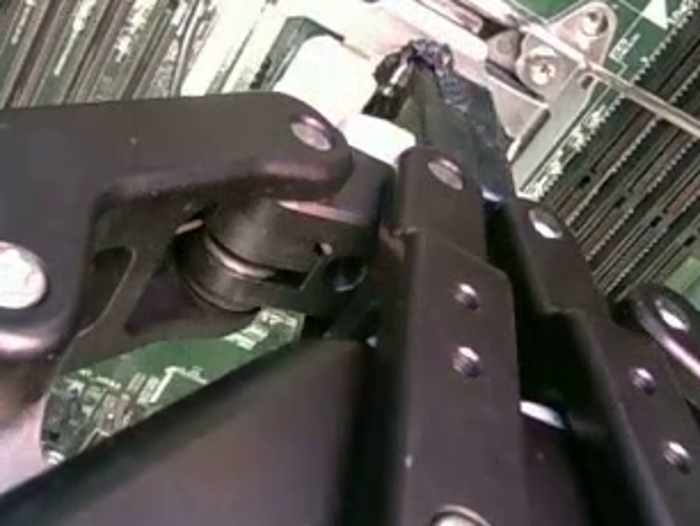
lens-to-point 74,254 distance: 3.1 in
point 33,197 range from camera: 3.2 in
depth to point 76,385: 9.6 in
estimated depth of point 108,389: 9.7 in
lens-to-point 685,101 distance: 7.4 in
point 488,472 or point 202,35 in front: Point 488,472
Distance (point 74,254, point 108,389): 6.9 in
